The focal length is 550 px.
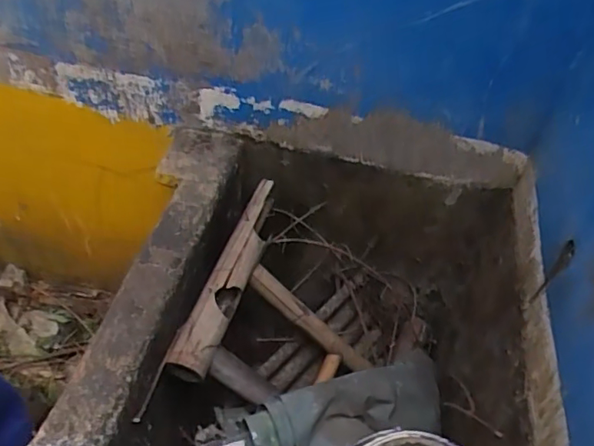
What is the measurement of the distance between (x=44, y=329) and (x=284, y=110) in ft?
3.448

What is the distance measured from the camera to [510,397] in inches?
38.55

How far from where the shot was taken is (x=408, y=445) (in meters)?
0.637

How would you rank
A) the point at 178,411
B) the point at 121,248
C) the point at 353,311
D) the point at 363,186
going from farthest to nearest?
1. the point at 121,248
2. the point at 353,311
3. the point at 363,186
4. the point at 178,411

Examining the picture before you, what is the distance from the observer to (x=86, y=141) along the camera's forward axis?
1.425 meters

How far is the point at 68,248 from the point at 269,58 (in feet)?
3.407

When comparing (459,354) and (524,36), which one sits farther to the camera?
(459,354)

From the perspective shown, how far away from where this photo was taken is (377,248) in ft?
4.563

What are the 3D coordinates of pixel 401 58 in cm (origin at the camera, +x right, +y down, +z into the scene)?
(21.8, -33.8, 114.6)

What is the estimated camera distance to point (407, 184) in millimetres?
1285

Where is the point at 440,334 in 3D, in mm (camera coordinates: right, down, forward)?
(414, 321, 1558)

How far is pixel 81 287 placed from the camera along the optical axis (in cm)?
187.7

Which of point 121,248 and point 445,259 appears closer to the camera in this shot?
point 445,259

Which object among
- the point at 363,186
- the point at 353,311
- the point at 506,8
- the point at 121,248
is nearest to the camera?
the point at 506,8

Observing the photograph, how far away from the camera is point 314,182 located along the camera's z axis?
4.341 ft

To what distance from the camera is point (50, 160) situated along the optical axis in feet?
4.960

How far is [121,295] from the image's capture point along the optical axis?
0.973m

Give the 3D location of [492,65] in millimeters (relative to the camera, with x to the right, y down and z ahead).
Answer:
(395, -315, 1106)

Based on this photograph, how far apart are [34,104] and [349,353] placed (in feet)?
3.257

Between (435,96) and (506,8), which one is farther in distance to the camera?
(435,96)

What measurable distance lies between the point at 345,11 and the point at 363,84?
0.504 ft

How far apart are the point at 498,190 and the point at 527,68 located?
0.922 feet

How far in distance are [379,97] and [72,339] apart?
3.895 feet
